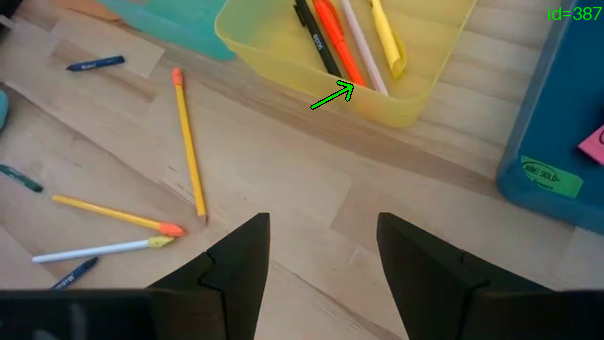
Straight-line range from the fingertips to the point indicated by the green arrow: 13.0 centimeters.
